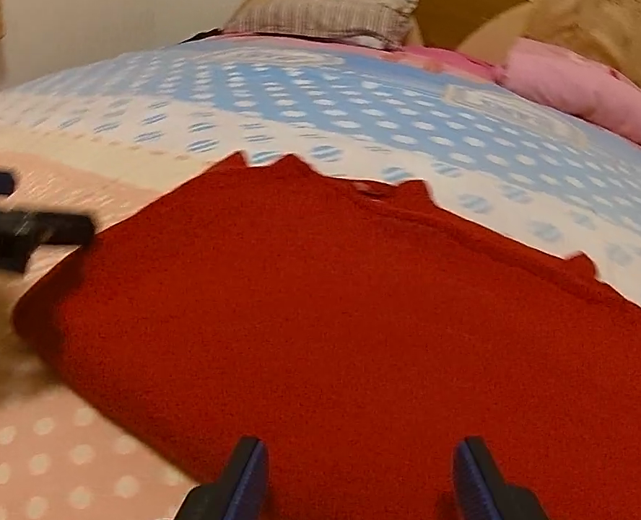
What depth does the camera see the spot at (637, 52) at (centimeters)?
That's 116.6 centimeters.
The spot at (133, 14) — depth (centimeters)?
Somewhere near 185.5 centimeters.
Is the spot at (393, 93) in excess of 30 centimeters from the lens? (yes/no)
yes
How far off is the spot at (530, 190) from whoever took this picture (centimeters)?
Its depth is about 43.4 centimeters.
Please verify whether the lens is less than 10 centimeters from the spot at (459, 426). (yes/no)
no
